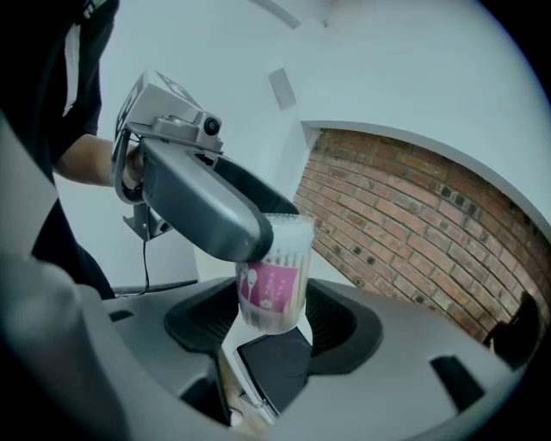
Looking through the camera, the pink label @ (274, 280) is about 0.065 meters away.
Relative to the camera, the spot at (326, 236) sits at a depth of 0.684 meters.
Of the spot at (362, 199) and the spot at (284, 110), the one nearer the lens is the spot at (362, 199).
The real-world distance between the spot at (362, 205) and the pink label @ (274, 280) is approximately 0.636 meters.
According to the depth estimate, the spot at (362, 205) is 0.546 meters from the camera.
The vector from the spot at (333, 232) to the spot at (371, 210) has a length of 0.220 meters.
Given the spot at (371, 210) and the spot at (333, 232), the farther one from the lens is the spot at (333, 232).
